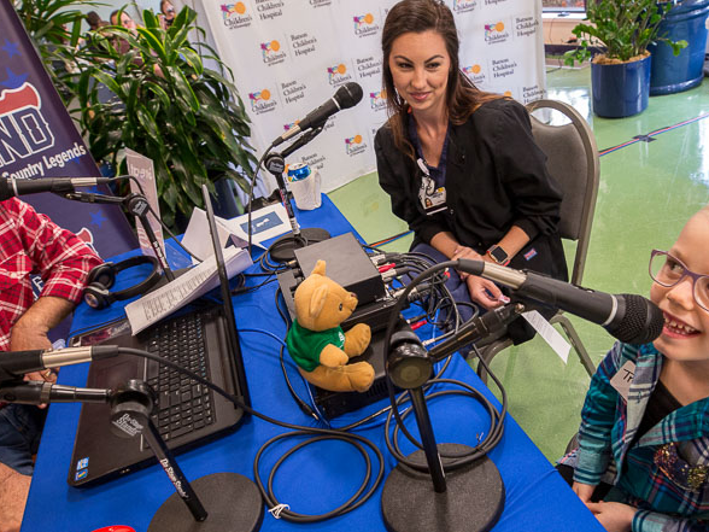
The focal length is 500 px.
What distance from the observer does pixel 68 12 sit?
104 inches

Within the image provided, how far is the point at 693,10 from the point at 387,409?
4.47 metres

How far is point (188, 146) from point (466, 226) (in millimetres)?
1490

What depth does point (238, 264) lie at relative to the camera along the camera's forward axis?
1.34 metres

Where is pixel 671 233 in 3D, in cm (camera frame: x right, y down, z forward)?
(156, -15, 261)

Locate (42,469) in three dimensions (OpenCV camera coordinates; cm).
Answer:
(-63, 41, 94)

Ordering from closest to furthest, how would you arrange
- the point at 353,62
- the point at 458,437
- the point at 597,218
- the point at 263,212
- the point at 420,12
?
1. the point at 458,437
2. the point at 420,12
3. the point at 263,212
4. the point at 597,218
5. the point at 353,62

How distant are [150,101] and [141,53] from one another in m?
0.22

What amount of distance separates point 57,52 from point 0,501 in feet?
7.62

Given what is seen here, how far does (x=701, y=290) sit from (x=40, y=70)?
2677 millimetres

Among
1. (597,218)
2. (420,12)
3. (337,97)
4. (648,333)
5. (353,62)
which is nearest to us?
(648,333)

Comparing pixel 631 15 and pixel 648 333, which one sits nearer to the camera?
pixel 648 333

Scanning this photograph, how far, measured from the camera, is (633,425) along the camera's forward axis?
3.00 feet

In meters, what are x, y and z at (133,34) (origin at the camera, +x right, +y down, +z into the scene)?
(-1.09, -1.13, 2.44)

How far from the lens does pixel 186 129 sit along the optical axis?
249cm

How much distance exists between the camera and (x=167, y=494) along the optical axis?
0.84 metres

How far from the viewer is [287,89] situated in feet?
11.6

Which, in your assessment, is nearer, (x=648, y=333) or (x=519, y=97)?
(x=648, y=333)

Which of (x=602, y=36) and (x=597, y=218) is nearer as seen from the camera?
(x=597, y=218)

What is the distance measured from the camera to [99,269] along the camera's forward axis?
1.58 m

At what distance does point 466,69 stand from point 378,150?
2.56m

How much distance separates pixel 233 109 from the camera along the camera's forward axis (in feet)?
9.27

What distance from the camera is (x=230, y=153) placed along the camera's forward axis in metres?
2.67
